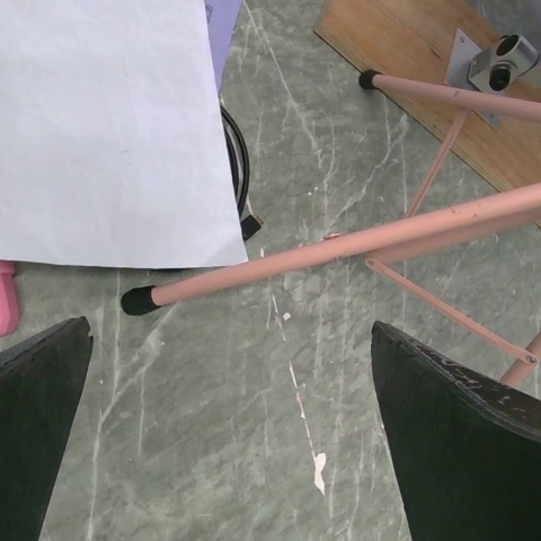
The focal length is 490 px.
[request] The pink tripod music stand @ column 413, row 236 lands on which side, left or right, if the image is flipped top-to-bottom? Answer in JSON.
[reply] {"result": "right"}
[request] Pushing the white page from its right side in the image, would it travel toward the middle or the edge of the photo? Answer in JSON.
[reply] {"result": "the edge"}
